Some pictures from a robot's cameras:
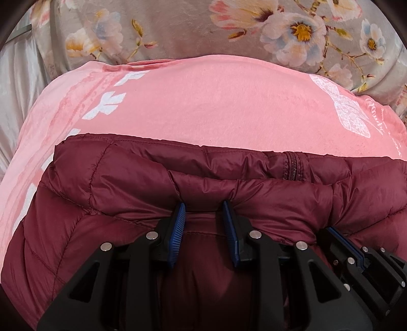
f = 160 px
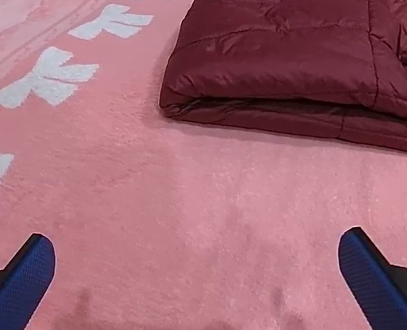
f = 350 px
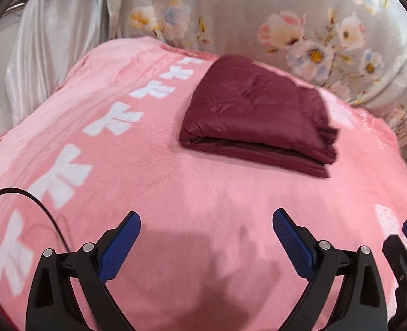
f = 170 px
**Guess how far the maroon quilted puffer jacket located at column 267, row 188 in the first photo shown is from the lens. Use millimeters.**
108 mm.

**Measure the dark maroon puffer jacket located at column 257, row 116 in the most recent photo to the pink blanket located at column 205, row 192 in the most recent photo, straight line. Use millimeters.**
128 mm.

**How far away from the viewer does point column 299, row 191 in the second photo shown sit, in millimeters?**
243 mm.

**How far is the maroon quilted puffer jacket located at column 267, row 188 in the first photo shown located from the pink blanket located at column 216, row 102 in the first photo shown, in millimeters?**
195 mm.

